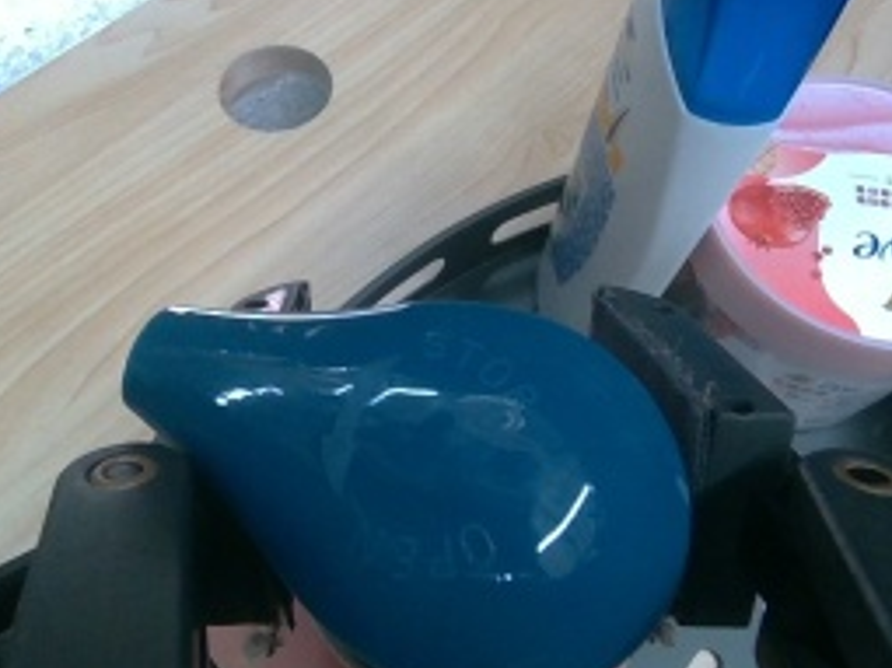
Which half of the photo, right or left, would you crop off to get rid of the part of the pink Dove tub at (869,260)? right
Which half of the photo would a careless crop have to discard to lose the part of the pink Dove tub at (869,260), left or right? right
